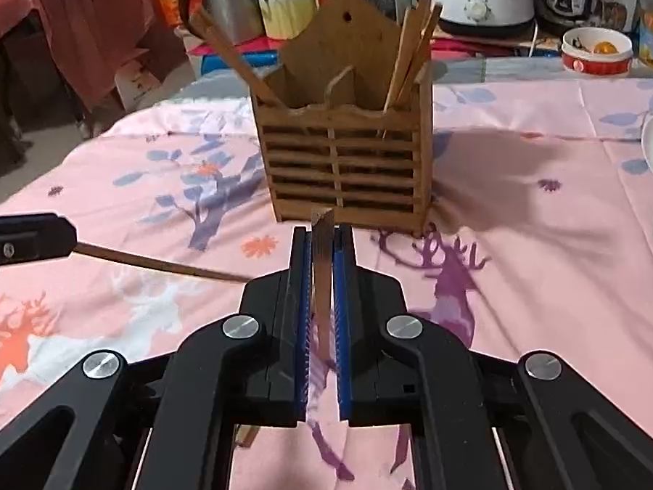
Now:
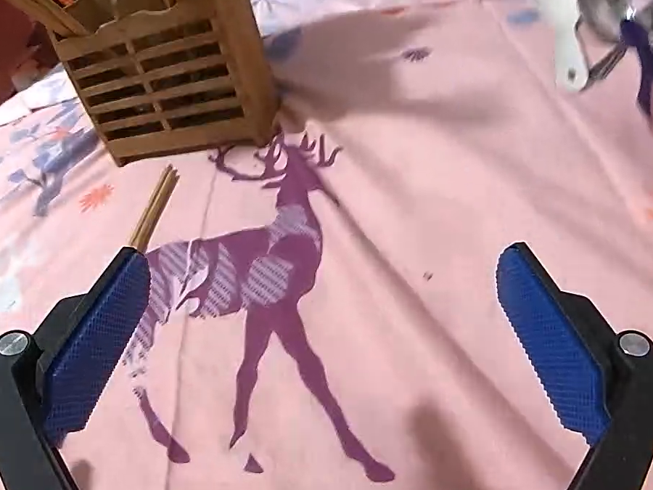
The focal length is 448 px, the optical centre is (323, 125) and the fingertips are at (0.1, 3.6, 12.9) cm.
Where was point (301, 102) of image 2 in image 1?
[452, 205]
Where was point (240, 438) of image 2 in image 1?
[400, 466]
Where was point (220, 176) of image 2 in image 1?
[384, 257]
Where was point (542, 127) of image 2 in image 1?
[637, 268]
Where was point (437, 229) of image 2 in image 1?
[556, 335]
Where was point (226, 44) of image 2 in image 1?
[417, 154]
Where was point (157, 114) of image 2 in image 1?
[335, 191]
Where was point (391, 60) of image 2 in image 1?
[528, 185]
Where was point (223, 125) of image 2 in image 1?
[391, 214]
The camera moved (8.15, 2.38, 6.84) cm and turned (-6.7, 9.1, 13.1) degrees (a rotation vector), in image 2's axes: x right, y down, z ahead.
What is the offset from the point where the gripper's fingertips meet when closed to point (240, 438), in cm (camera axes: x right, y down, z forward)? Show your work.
Match in image 1: (400, 466)
Lens distortion: too large to triangulate
Depth by eye ~ 14.7 cm
Right of the camera ~ -3.4 cm
Down from the camera ~ 12.7 cm
Offset = (right, down, depth) - fingertips = (-3.4, 12.7, 14.7) - (0.1, 3.6, 12.9) = (-3.5, 9.1, 1.8) cm
Is that point where the fingertips would close? no
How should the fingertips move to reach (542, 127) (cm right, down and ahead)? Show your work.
Match in image 1: (637, 268)
Lens distortion: too large to triangulate
Depth by eye ~ 24.9 cm
Right of the camera ~ 13.3 cm
Down from the camera ~ 0.1 cm
Offset = (right, down, depth) - fingertips = (13.3, 0.1, 24.9) - (0.1, 3.6, 12.9) = (13.2, -3.5, 12.0) cm
Is that point where the fingertips would close? no
